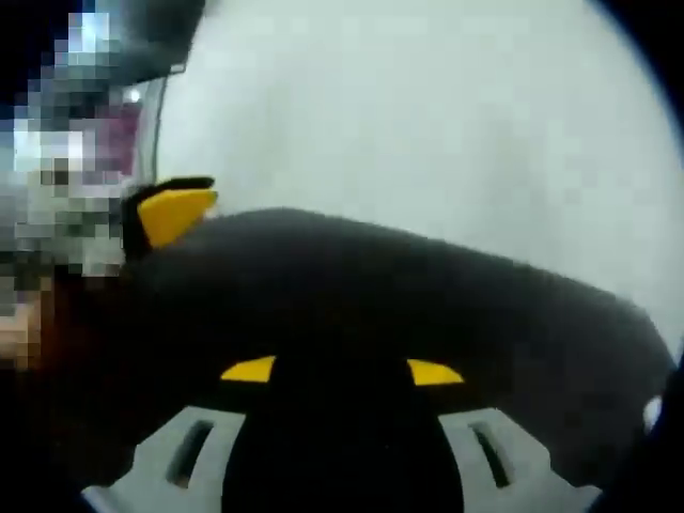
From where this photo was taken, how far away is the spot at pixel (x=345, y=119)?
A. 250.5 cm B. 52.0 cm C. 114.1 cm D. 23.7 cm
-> B. 52.0 cm
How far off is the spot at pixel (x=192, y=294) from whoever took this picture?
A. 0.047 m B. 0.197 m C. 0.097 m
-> B. 0.197 m
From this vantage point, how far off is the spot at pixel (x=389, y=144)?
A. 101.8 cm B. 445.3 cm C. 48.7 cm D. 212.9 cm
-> C. 48.7 cm
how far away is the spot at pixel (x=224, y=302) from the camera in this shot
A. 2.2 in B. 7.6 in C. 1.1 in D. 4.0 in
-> B. 7.6 in
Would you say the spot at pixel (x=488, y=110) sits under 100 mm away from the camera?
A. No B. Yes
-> A. No
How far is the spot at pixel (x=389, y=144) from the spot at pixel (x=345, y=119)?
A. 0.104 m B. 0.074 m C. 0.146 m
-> C. 0.146 m
